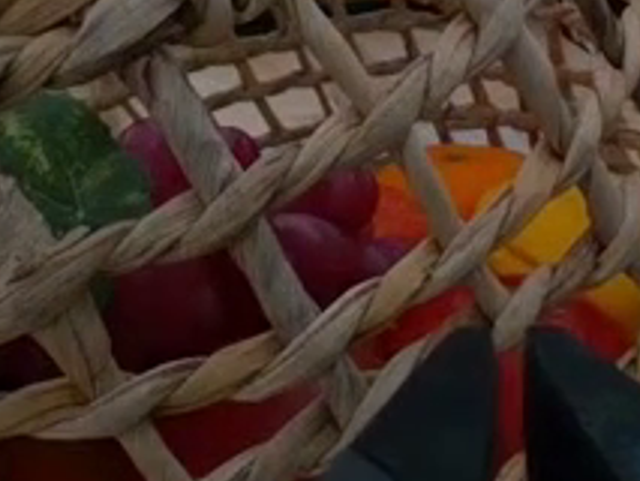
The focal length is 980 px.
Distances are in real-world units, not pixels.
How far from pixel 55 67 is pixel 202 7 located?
0.056ft

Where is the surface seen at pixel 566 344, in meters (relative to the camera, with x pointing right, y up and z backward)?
(0.025, -0.010, -0.097)

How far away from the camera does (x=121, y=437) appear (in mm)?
120

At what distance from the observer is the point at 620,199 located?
133mm

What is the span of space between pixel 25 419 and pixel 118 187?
5.1 centimetres

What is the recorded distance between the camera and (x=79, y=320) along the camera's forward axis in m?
0.116

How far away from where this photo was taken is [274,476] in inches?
4.87

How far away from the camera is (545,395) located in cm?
9.0

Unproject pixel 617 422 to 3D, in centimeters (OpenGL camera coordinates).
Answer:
(2.4, -1.5, -7.8)

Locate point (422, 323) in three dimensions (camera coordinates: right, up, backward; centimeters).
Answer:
(1.4, -1.1, -13.3)

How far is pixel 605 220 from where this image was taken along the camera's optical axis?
0.133 m

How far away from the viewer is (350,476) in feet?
0.229

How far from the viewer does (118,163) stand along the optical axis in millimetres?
162

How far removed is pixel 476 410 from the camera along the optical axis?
8.1cm
